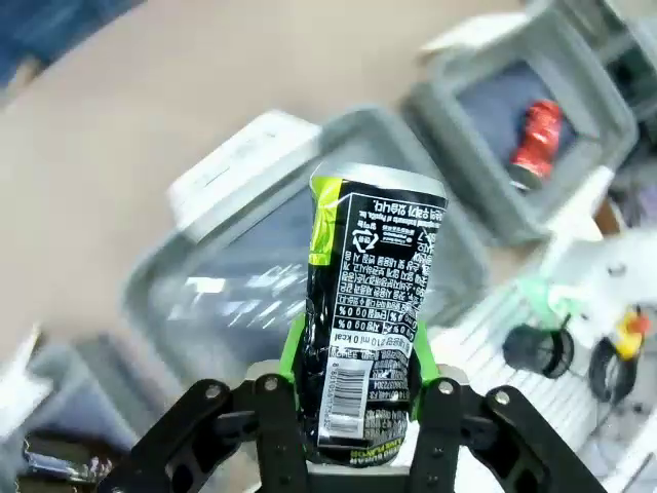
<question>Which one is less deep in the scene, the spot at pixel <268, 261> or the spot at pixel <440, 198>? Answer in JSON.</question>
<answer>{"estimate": "spot at pixel <440, 198>"}</answer>
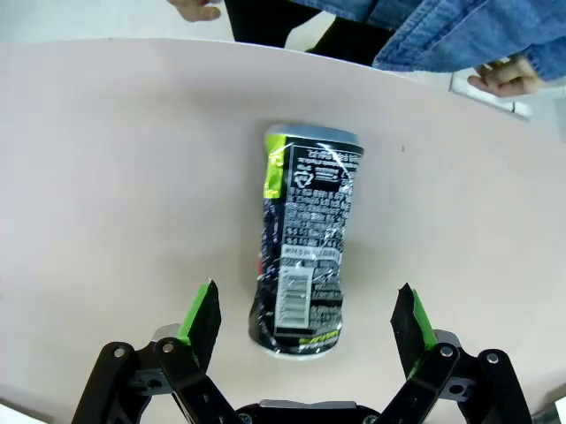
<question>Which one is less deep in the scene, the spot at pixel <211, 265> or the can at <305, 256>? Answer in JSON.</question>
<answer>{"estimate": "can at <305, 256>"}</answer>
